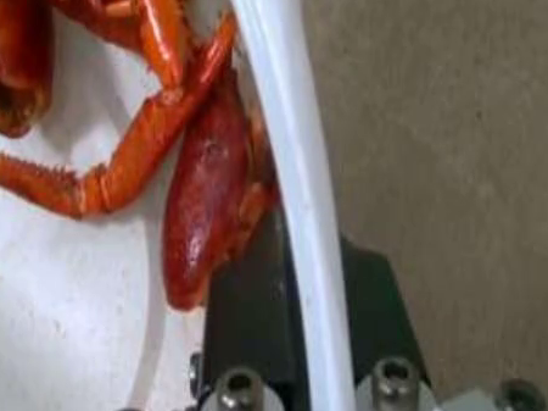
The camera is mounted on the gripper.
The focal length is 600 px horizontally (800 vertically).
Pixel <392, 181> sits 30.2 inches from the camera.
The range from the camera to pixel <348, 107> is 31.6 inches.
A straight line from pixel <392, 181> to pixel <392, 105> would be 2.8 inches long.
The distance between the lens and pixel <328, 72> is 31.8 inches.
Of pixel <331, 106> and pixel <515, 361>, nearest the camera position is pixel <515, 361>.
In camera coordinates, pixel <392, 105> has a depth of 29.9 inches.
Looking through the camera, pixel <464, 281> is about 28.6 inches away.
